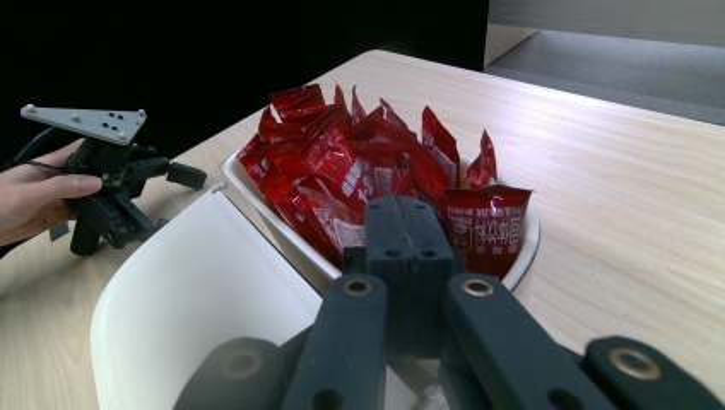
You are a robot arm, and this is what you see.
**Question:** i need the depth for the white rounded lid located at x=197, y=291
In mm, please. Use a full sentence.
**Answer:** From the viewpoint of this photo, the white rounded lid located at x=197, y=291 is 166 millimetres away.

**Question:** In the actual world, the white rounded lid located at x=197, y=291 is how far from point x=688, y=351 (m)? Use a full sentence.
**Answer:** A straight line from the white rounded lid located at x=197, y=291 to point x=688, y=351 would be 0.26 metres long.

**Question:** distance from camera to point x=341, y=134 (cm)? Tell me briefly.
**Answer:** Point x=341, y=134 appears at a camera distance of 15 centimetres.

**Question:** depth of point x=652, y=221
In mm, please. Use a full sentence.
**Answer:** From where the picture was taken, point x=652, y=221 is about 272 millimetres away.

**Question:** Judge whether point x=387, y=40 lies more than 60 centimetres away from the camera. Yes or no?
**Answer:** yes

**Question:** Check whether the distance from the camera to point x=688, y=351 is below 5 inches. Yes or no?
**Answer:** no

